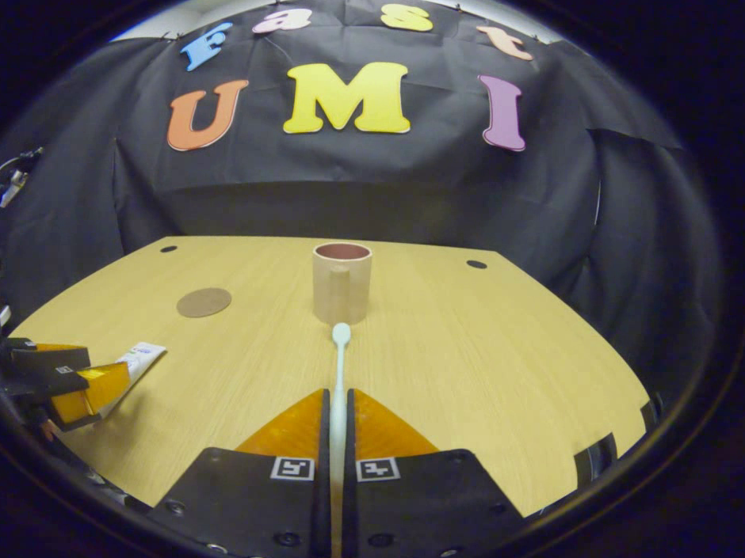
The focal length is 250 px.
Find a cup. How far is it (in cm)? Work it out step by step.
Location: (331, 305)
Opposite edges: (313, 283), (368, 283)
Size in the image = 368 − 313 = 55 px
Real size ≈ 6.7 cm
Depth = focal length × real size / size in the image = 250 × 6.7 / 55 = 30.5 cm
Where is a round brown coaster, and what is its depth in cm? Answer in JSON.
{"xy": [204, 301], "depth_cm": 36.1}
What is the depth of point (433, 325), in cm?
32.4
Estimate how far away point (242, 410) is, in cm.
19.1
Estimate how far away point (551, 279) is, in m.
0.642
